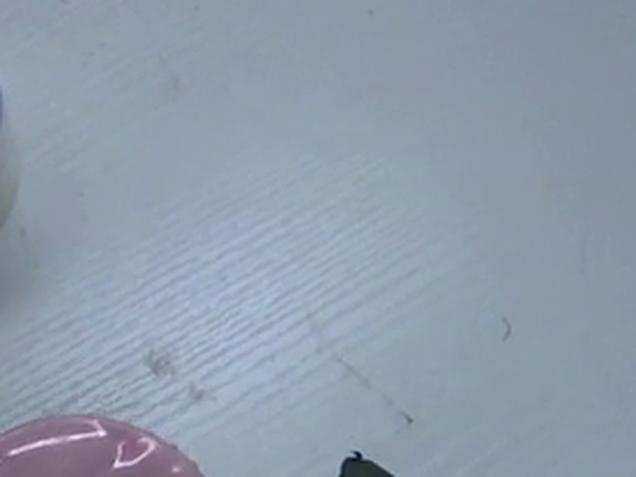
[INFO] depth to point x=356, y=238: 10.2 in.
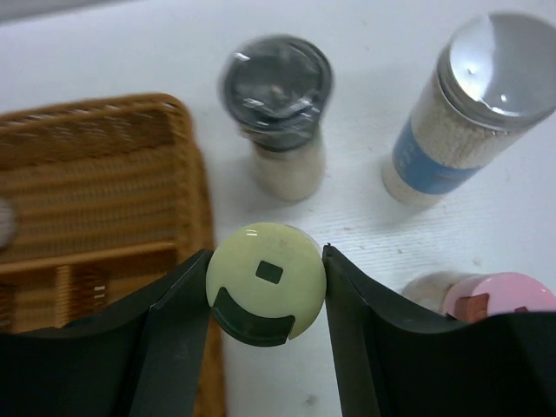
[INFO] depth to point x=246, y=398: 10.4 in.
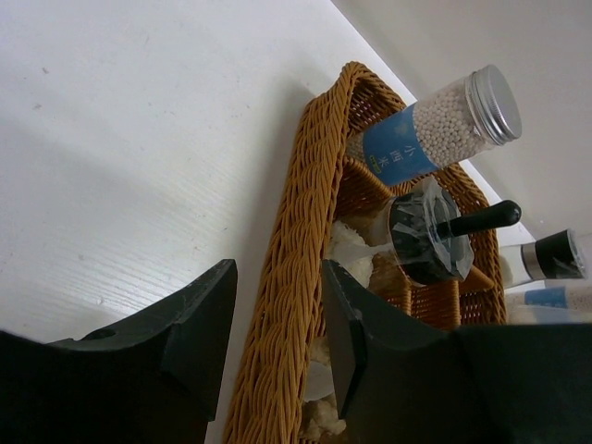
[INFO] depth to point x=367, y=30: 20.1 in.
